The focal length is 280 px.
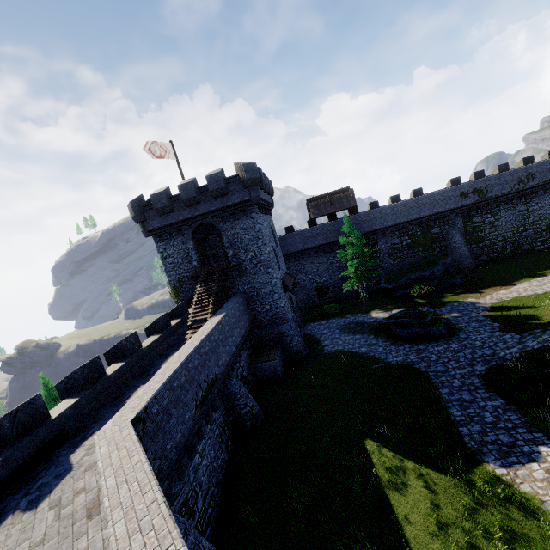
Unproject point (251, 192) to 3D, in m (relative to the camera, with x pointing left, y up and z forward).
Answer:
(1.93, 6.77, 22.45)

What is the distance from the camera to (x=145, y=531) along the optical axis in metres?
4.80

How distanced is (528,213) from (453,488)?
3716 centimetres

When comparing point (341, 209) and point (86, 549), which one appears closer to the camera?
point (86, 549)

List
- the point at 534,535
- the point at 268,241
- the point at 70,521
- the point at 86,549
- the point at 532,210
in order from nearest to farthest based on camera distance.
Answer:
1. the point at 86,549
2. the point at 70,521
3. the point at 534,535
4. the point at 268,241
5. the point at 532,210

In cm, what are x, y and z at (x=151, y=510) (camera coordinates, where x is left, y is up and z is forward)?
(233, -444, 519)

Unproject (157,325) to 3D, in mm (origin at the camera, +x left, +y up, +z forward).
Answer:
(7838, -3359, 18375)

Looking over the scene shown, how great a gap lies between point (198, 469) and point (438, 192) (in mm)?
37152

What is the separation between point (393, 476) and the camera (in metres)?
11.7

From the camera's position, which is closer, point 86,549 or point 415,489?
point 86,549

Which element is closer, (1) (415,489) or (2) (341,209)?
(1) (415,489)

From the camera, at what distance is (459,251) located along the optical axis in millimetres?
34125

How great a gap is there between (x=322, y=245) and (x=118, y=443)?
106 ft

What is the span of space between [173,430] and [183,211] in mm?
17727

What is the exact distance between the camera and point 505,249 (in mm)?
34750

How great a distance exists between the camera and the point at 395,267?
120 feet

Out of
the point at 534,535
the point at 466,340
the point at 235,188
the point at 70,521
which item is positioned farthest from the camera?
the point at 235,188

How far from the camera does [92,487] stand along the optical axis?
766 cm

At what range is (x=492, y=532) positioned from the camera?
906 centimetres

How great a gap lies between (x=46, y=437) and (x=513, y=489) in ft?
54.7

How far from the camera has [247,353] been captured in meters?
22.6

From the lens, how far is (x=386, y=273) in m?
36.9

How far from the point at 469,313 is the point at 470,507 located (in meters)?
16.9
